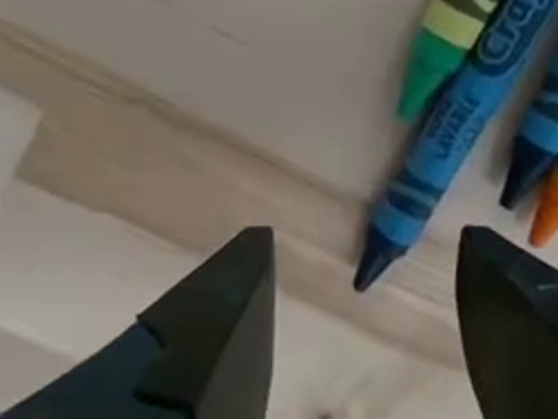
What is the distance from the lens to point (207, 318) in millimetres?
76

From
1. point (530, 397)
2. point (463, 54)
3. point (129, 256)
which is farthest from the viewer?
point (129, 256)

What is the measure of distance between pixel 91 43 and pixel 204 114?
2.0cm

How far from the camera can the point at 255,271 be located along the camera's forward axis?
89 millimetres

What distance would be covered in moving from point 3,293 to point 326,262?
0.06 m

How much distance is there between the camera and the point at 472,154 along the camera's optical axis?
0.391 feet

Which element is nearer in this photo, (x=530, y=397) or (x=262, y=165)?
(x=530, y=397)

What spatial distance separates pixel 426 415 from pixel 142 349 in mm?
92

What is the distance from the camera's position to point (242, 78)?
11.3 centimetres

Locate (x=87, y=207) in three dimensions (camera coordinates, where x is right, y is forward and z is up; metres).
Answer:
(-0.032, 0.124, 0.001)

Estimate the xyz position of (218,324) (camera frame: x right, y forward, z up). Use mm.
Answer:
(-6, 75, -12)

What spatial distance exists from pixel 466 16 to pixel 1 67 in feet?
0.23

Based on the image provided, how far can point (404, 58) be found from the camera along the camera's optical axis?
111 mm

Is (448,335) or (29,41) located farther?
(448,335)

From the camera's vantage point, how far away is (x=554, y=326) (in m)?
0.07

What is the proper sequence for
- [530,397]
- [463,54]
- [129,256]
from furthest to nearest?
[129,256], [463,54], [530,397]

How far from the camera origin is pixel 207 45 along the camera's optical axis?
110mm

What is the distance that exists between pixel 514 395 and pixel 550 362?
0.037 feet

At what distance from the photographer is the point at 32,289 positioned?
0.433 feet

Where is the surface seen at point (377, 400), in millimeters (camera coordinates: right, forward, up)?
(20, 145, -37)

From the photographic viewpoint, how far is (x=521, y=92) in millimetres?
114

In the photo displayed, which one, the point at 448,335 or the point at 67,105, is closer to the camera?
the point at 67,105

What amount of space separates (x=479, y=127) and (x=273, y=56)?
34 mm
